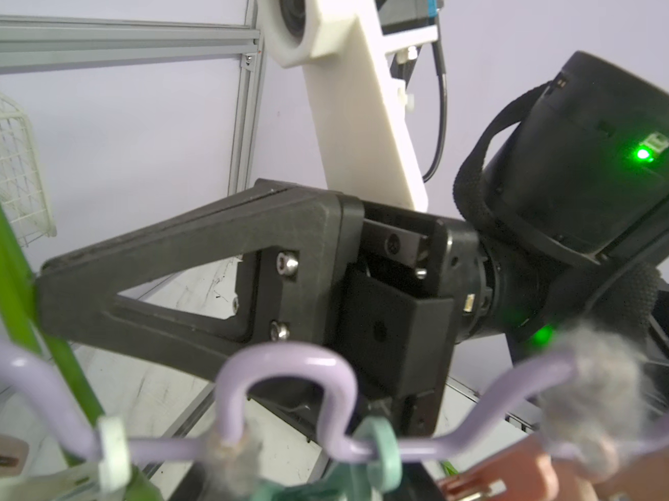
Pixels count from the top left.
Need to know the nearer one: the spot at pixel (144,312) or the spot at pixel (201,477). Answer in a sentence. Comparing the spot at pixel (144,312) and the spot at pixel (201,477), the smaller distance from the camera belongs to the spot at pixel (201,477).
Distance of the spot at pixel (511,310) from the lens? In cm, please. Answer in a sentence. As far as I can tell, the spot at pixel (511,310) is 16.2 cm from the camera.
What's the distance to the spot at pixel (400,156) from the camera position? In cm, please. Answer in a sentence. In this image, the depth of the spot at pixel (400,156) is roughly 11.2 cm.
